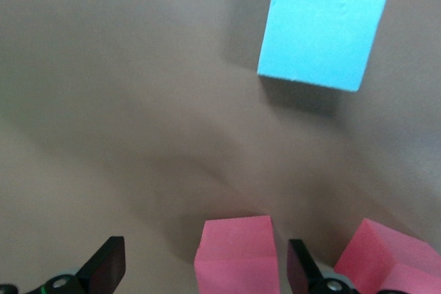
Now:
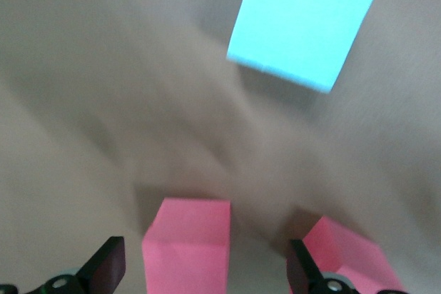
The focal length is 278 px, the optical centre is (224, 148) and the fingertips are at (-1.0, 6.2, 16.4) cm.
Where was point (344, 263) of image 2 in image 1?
[397, 261]
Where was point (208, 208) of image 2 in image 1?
[250, 224]
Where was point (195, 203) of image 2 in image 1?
[237, 221]
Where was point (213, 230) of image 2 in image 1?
[259, 244]
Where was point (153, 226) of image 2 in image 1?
[200, 247]
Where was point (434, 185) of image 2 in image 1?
out of view
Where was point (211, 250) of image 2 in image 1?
[261, 263]
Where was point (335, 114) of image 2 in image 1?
[360, 115]
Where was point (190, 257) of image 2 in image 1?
[241, 272]
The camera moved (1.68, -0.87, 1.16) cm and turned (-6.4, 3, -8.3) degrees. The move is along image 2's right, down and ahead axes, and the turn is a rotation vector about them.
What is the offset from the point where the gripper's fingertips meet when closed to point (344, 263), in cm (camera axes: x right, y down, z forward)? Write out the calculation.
In image 1: (397, 261)
Lens distortion: small
Without the rotation = (397, 261) rotated by (6.4, -3, 8.3) degrees = (356, 245)
Parallax in y = 245 − 263 = -18 px
Pixels from centre = 245 − 148 = 97 px
Depth = (focal length × move down − pixels from centre × move ahead) ÷ parallax = (278 × (-0.87) − 97 × 1.16) ÷ (-18) = (-241.86 − 112.52) ÷ (-18) = -354.38 ÷ (-18) = 19.7 cm
Right of the camera ≈ 8.6 cm
Down from the camera ≈ 8.3 cm
From the fingertips = (right, down, depth) − fingertips = (8.6, 8.3, 19.7) − (-1.0, 6.2, 16.4) = (9.6, 2.1, 3.3) cm
Is that point where the fingertips would close? no
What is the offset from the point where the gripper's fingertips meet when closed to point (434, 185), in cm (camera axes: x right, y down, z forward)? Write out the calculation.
In image 1: out of view, so can't triangulate
Depth by eye ≈ 21.7 cm
Right of the camera ≈ 16.6 cm
Down from the camera ≈ 2.9 cm
From the fingertips = (right, down, depth) − fingertips = (16.6, 2.9, 21.7) − (-1.0, 6.2, 16.4) = (17.6, -3.3, 5.3) cm
Is that point where the fingertips would close? no
